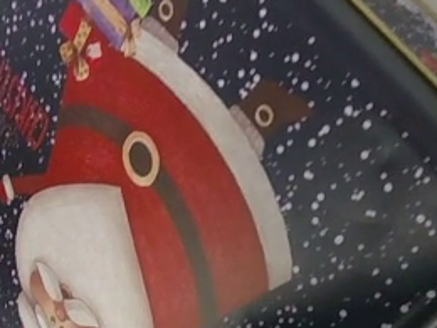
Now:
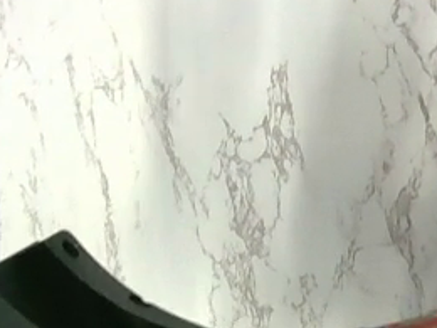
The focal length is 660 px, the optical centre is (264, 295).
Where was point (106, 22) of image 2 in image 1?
out of view
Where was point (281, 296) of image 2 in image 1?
hidden
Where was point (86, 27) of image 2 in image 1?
out of view
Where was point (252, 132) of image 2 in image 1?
out of view
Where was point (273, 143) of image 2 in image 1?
out of view
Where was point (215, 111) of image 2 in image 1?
out of view
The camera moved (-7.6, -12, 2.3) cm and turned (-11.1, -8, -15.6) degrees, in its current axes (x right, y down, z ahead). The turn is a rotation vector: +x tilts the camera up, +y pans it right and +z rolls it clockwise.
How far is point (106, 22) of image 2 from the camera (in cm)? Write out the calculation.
Same point in image 1: out of view, so can't triangulate
Depth by eye: about 41.7 cm
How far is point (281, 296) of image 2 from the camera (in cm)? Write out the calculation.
Same point in image 1: hidden, so can't triangulate
Depth by eye: about 32.0 cm
